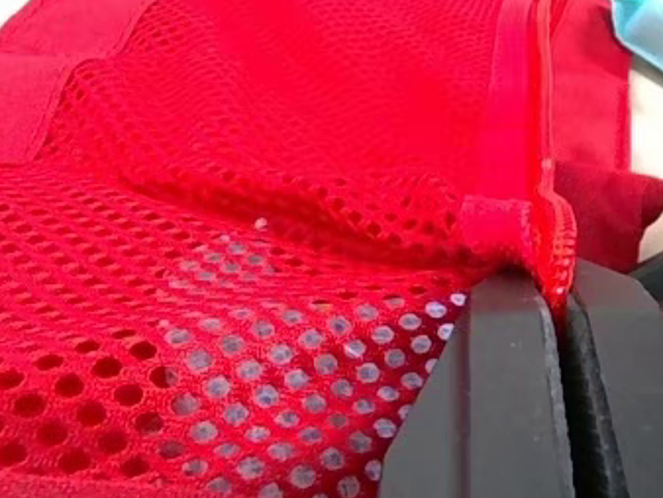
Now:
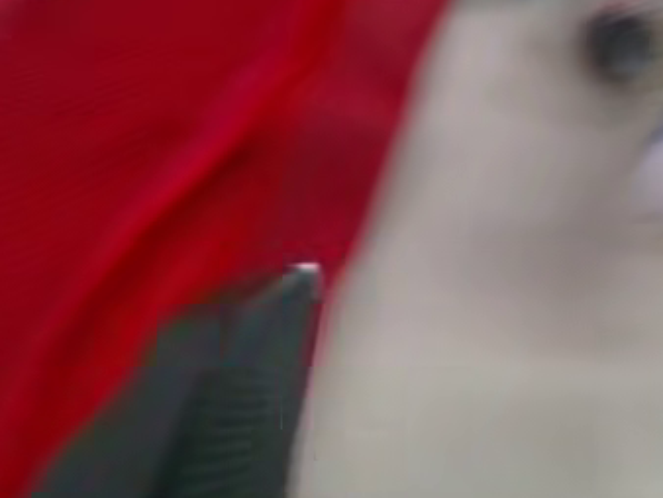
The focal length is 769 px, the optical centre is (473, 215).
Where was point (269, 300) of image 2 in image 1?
on the gripper
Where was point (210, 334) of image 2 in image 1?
on the gripper
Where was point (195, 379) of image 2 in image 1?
on the gripper
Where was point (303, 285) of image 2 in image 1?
on the gripper
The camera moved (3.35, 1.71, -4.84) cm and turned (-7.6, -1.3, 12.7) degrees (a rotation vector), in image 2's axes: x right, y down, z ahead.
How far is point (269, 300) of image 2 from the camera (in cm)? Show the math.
Match in image 1: it moves with the camera, so can't triangulate
Depth ≈ 8.4 cm
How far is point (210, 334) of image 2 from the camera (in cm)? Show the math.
Match in image 1: it moves with the camera, so can't triangulate
Depth ≈ 7.3 cm
